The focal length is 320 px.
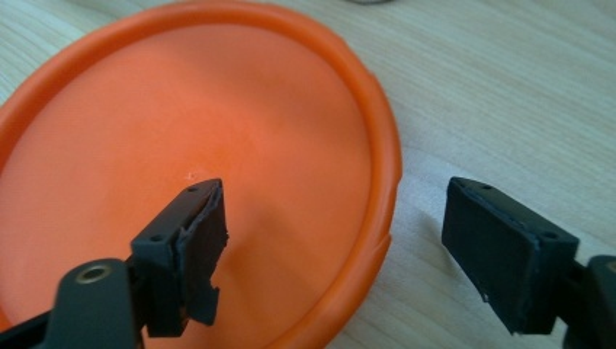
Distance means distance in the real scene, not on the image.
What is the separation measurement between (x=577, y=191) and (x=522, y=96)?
4.1 centimetres

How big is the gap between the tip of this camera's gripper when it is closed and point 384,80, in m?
0.057

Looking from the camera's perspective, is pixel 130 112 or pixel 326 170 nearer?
pixel 326 170

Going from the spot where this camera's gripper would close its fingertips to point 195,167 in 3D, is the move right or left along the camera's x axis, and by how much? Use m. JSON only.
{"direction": "left", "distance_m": 0.047}

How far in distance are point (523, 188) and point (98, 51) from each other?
0.607 ft

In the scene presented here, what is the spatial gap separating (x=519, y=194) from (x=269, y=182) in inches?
3.43

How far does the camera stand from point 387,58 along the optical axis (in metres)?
0.139

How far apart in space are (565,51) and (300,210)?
0.130 metres

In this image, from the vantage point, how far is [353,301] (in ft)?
0.268

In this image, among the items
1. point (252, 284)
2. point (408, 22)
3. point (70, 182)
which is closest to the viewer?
point (252, 284)

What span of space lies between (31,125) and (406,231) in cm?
15.5

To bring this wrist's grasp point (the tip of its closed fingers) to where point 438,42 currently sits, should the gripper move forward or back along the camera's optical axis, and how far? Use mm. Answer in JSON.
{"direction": "forward", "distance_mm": 26}

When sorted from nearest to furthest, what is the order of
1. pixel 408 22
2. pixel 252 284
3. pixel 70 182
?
pixel 252 284 < pixel 70 182 < pixel 408 22

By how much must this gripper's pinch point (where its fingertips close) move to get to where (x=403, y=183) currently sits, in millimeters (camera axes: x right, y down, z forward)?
(26, -3, 4)

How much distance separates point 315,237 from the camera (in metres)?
0.092

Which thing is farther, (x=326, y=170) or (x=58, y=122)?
(x=58, y=122)

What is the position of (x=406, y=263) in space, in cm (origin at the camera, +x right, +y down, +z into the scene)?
(3.3, 3.0, 10.6)

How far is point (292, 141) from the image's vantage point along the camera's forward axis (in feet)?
0.347

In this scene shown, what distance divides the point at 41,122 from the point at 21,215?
44 mm

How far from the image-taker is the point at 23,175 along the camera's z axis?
116 mm

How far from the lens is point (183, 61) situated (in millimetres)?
135

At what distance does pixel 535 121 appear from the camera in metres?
0.120

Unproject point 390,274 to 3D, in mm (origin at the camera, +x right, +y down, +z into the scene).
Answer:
(28, 33, 105)

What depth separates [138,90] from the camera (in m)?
0.130

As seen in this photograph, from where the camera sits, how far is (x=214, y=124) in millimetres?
115

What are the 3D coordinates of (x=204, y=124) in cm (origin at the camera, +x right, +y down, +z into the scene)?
(-3.8, -1.8, 11.6)

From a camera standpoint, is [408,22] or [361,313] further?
[408,22]
